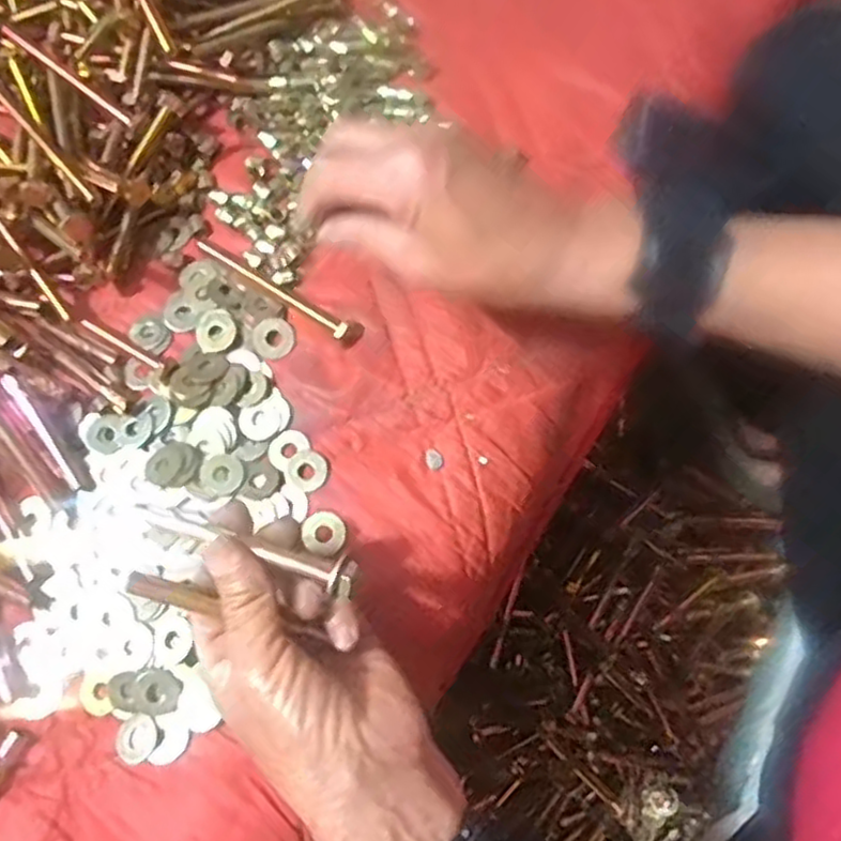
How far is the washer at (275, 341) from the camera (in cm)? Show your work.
Opposite edges: (250, 339), (295, 339)
Actual size ≈ 2.4 cm
Size in the image = 295 - 250 = 45 px
Focal length ≈ 740 px
Distance from the camera = focal length * actual size / size in the image = 740 * 2.4 / 45 = 39.5 cm
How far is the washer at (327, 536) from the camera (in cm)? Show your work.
Opposite edges: (301, 533), (347, 533)
Actual size ≈ 2.3 cm
Size in the image = 347 - 301 = 46 px
Distance from the camera = focal length * actual size / size in the image = 740 * 2.3 / 46 = 37.0 cm
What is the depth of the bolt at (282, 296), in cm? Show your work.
Opposite edges: (195, 244), (361, 337)
Actual size ≈ 10.2 cm
Size in the image = sqrt((361 - 195)^2 + (337 - 244)^2) = 190 px
Distance from the camera = focal length * actual size / size in the image = 740 * 10.2 / 190 = 39.7 cm
